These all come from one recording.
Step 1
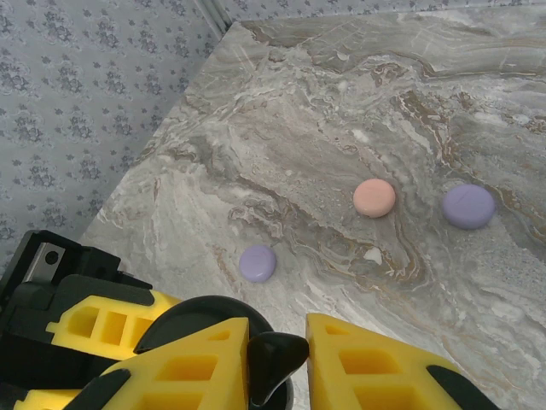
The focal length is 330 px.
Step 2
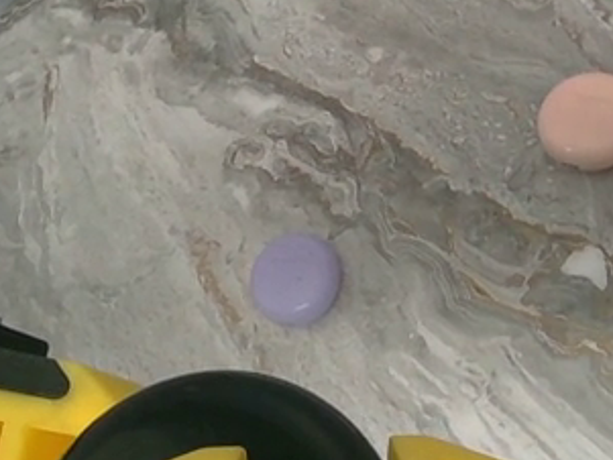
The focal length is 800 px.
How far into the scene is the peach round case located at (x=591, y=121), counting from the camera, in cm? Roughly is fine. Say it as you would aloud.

thirty-seven centimetres

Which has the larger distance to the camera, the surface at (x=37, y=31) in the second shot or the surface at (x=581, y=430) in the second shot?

the surface at (x=37, y=31) in the second shot

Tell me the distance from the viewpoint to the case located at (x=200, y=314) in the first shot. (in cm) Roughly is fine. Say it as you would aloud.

ten centimetres

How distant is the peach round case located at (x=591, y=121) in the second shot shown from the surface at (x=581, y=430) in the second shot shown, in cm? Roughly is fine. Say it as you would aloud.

fourteen centimetres

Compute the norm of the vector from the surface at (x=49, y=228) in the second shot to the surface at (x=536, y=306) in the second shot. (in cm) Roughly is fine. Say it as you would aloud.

thirty-three centimetres

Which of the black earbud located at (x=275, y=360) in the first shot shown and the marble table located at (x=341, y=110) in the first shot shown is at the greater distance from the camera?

the marble table

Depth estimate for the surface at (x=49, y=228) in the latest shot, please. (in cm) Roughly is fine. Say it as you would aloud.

fifty-three centimetres

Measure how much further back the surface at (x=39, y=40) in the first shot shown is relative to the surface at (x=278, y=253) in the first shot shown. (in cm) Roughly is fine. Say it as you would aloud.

twelve centimetres

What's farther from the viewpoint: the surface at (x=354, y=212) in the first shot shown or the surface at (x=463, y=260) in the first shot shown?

the surface at (x=354, y=212) in the first shot shown

